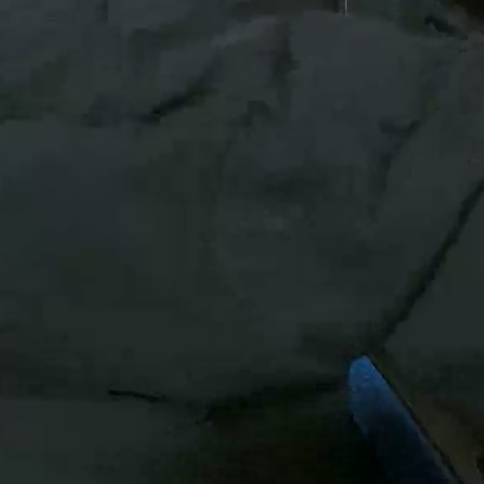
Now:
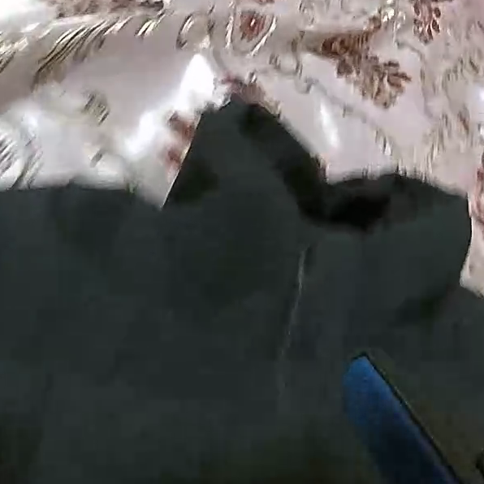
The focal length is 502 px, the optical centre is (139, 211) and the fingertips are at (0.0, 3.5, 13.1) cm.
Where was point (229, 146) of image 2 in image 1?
out of view
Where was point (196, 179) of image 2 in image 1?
out of view
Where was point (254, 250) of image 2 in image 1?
out of view
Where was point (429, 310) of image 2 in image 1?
[481, 14]
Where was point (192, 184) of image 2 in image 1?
out of view
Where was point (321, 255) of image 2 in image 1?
out of view
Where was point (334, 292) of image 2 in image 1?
out of view
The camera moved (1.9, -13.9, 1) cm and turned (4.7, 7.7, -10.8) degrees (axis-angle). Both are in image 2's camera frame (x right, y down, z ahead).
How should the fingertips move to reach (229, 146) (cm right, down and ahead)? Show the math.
In image 1: out of view, so can't triangulate
Estimated depth ≈ 23.0 cm
Right of the camera = (x − centre x) × depth / focal length = (229 − 139) × 23.0 / 502 = 4.1 cm
Down from the camera = (y − centre y) × depth / focal length = (146 − 211) × 23.0 / 502 = -3.0 cm
Offset = (right, down, depth) − fingertips = (4.1, -3.0, 23.0) − (0.0, 3.5, 13.1) = (4.1, -6.5, 9.9) cm
Between the fingers? no
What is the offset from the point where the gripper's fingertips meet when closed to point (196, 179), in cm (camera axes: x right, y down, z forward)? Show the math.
In image 1: out of view, so can't triangulate
Estimated depth ≈ 23.6 cm
Right of the camera = (x − centre x) × depth / focal length = (196 − 139) × 23.6 / 502 = 2.7 cm
Down from the camera = (y − centre y) × depth / focal length = (179 − 211) × 23.6 / 502 = -1.5 cm
Offset = (right, down, depth) − fingertips = (2.7, -1.5, 23.6) − (0.0, 3.5, 13.1) = (2.7, -5.0, 10.5) cm
Between the fingers? no
